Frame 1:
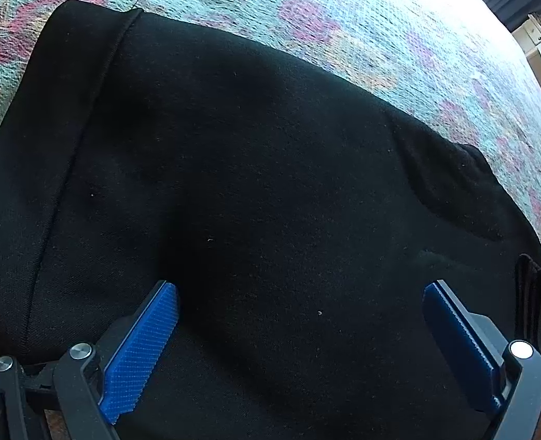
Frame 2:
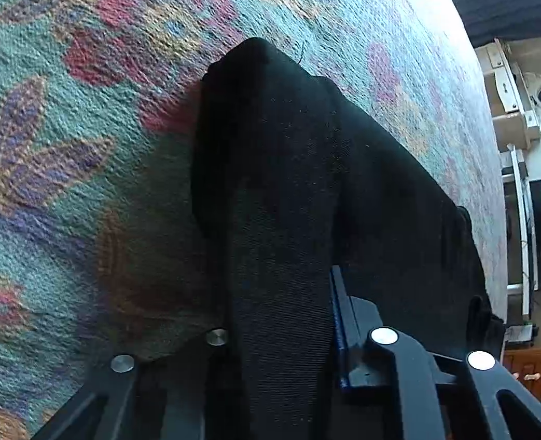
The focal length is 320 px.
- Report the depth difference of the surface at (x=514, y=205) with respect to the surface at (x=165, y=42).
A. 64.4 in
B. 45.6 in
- A. 64.4 in
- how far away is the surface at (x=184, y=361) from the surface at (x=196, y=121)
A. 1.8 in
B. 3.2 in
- B. 3.2 in
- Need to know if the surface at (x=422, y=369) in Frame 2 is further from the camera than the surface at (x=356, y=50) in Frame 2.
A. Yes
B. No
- B. No
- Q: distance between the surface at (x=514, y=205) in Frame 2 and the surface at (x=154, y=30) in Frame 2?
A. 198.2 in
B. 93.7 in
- B. 93.7 in
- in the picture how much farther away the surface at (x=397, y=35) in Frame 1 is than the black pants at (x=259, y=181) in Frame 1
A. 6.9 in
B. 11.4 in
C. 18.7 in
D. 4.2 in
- A. 6.9 in
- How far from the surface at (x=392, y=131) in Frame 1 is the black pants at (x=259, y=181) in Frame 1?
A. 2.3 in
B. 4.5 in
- B. 4.5 in
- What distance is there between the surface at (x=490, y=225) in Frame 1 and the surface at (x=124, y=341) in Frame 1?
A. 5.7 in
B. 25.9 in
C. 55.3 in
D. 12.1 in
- D. 12.1 in
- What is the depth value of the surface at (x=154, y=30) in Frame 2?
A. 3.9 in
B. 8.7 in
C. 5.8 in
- A. 3.9 in
